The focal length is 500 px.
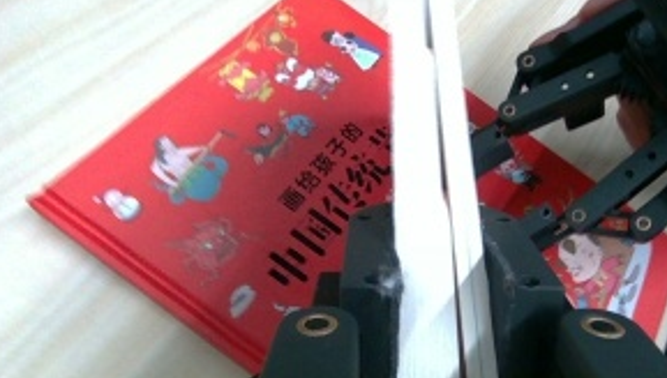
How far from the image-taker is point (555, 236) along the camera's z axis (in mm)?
187

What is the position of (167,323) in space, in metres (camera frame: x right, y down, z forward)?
(-0.063, 0.052, 0.196)

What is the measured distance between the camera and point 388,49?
10.44 inches

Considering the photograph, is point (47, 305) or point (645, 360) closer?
point (645, 360)

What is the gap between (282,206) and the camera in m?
0.214

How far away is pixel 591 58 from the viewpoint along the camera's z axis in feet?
0.640

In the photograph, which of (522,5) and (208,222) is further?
(522,5)

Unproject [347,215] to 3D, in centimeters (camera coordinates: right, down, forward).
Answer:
(0.7, 1.2, 21.8)

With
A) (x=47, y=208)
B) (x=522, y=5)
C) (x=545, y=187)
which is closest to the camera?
(x=47, y=208)

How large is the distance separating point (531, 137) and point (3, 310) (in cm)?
24.2

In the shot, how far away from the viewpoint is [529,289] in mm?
73

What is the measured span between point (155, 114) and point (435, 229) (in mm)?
167

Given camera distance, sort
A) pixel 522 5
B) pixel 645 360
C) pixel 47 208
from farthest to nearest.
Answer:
pixel 522 5 > pixel 47 208 > pixel 645 360

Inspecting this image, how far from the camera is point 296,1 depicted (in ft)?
0.877

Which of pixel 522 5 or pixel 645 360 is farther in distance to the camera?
pixel 522 5

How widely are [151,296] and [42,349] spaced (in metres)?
0.040

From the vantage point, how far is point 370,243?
0.093 metres

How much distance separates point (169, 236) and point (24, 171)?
0.066 meters

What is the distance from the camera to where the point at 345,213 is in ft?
0.714

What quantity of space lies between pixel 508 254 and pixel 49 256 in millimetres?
180

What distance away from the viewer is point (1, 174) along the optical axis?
211mm

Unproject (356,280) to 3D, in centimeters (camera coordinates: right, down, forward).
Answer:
(0.4, 1.5, 8.0)

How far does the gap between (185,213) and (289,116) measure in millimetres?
65
